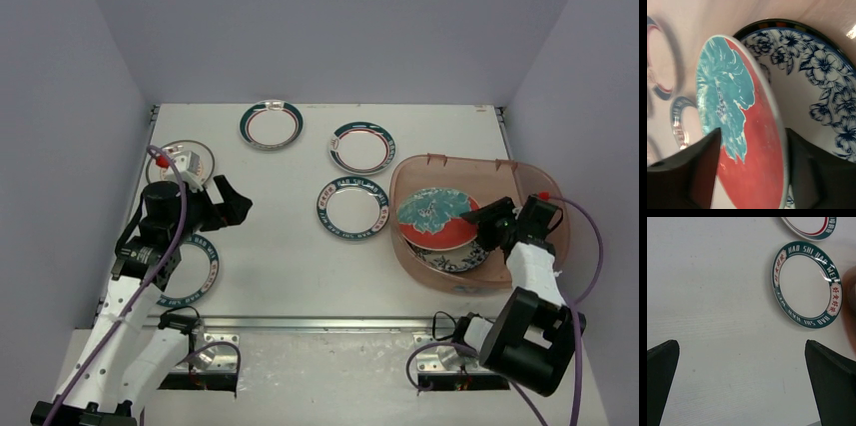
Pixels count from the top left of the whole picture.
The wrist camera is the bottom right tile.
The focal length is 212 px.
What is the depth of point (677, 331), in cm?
33.9
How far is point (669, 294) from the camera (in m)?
0.342
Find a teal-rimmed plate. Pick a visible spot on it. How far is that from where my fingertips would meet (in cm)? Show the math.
Where the fingertips would meet: pixel (740, 344), depth ≈ 14.9 cm
Teal-rimmed plate: pixel (807, 284), depth ≈ 47.6 cm
Forward = object depth - fingertip depth = 47.6 - 14.9 = 32.7 cm
Right of the fingertips ≈ 13.6 cm
Down from the fingertips ≈ -10.1 cm
Distance = sqrt(forward^2 + right^2 + down^2) = sqrt(32.7^2 + 13.6^2 + (-10.1)^2) = 36.8 cm
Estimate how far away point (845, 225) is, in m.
0.580
